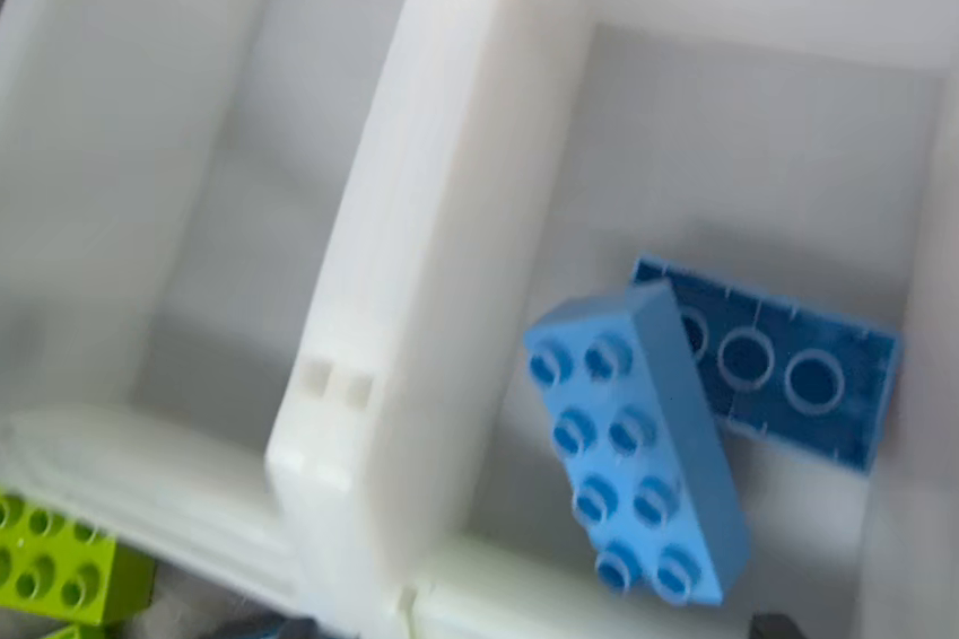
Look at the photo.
To set a block down between the blue lego near (795,370) and the blue brick near (637,441) in the image, which side of the blue lego near (795,370) should it go on, left or right?
Answer:
left
Looking from the camera, should the label 'the blue lego near (795,370) is on the right of the blue brick near (637,441)' be rejected?
Answer:
no
